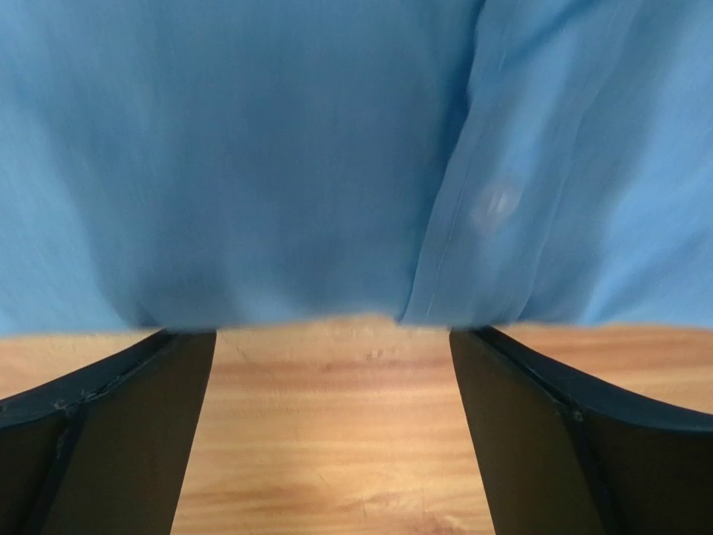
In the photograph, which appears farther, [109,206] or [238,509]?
[238,509]

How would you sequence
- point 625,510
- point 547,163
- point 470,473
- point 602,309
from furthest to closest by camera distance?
point 470,473, point 602,309, point 547,163, point 625,510

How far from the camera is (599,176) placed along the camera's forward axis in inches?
4.93

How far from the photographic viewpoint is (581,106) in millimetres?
116

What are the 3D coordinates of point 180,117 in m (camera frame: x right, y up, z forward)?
(-0.043, 0.037, 0.114)

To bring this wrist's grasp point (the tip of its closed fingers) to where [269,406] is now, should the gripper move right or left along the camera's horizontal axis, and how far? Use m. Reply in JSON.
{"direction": "left", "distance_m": 0.025}

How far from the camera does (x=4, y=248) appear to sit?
0.436 feet

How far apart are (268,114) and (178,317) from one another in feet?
0.24

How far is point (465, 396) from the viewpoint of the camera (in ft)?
0.45

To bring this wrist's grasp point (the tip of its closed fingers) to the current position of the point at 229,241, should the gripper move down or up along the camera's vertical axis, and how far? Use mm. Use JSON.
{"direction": "up", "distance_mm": 24}

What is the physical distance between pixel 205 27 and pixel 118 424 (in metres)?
0.08

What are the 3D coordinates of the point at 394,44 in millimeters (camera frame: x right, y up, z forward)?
(8, 50, 107)

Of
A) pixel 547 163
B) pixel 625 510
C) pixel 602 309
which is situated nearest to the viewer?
pixel 625 510

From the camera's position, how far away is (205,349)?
144mm

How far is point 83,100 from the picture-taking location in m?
0.11

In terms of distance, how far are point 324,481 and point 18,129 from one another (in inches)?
7.16

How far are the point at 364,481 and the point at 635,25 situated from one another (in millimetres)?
196

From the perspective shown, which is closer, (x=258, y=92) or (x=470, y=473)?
(x=258, y=92)

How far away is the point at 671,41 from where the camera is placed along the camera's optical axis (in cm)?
10.7

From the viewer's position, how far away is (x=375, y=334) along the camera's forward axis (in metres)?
0.16

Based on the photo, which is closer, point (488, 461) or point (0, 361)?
point (488, 461)

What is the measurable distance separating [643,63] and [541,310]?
72 mm

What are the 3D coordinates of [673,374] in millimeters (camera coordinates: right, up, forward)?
(112, -38, 174)

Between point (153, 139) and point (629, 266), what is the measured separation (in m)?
0.14

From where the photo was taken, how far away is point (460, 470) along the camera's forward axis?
0.21 metres

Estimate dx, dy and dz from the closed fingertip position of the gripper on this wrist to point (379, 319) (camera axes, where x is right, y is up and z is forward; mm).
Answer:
(15, 0, 4)

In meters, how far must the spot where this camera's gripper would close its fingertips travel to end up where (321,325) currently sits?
0.006
